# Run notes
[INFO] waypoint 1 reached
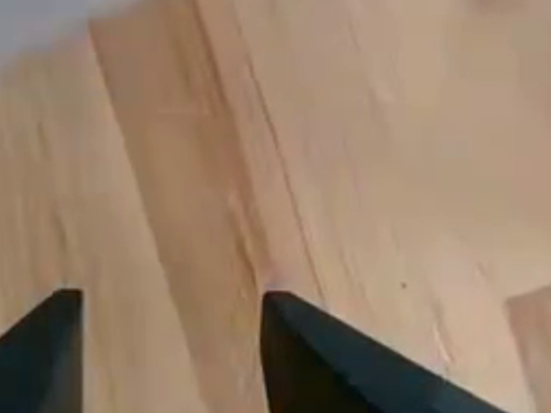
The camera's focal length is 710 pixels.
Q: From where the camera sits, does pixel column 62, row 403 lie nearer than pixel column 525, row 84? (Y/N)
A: Y
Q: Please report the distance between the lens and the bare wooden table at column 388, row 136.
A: about 7.9 inches
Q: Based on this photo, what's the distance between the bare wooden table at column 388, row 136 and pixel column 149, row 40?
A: about 2.7 inches
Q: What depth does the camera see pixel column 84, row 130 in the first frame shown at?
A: about 6.8 inches
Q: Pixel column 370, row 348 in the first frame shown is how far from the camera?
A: about 3.5 inches
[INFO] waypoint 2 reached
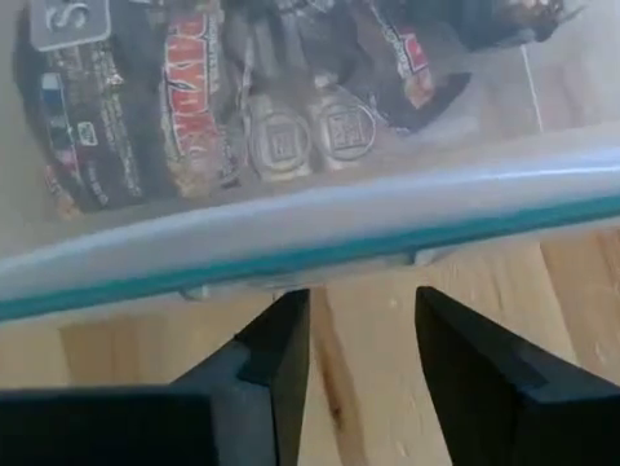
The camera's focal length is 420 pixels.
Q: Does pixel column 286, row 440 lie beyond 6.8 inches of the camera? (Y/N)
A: N
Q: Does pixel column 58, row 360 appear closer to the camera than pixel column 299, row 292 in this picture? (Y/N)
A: N
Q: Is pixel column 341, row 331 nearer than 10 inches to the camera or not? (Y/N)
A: Y
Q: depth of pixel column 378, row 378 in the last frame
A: about 5.6 inches
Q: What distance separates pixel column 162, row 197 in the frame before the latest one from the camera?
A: about 7.1 inches
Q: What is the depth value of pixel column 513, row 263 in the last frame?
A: about 5.6 inches
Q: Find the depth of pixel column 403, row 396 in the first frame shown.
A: about 3.0 inches
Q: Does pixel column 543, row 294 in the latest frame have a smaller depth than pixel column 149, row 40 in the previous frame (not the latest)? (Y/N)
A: Y
